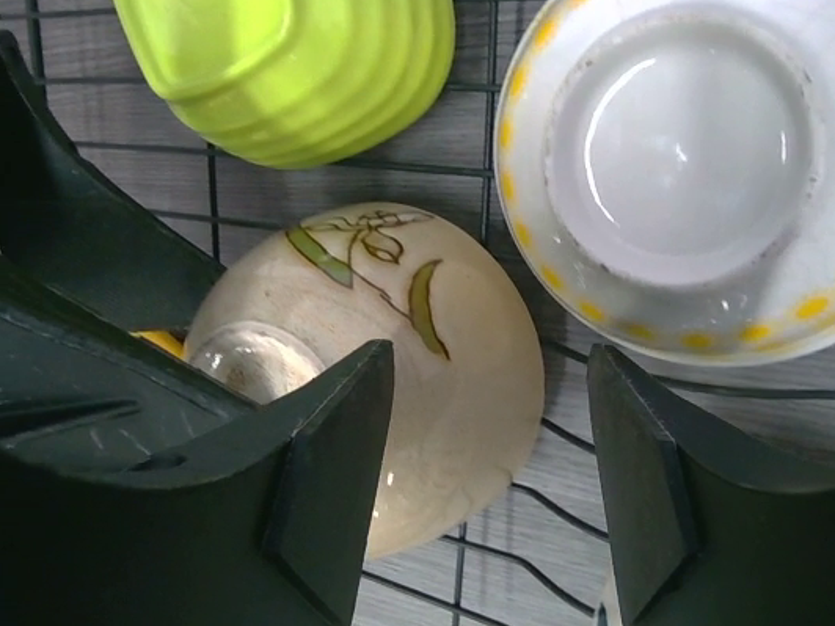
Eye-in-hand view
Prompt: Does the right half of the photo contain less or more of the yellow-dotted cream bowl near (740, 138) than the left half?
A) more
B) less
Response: A)

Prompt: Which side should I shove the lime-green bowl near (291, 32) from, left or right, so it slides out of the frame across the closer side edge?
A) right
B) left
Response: A)

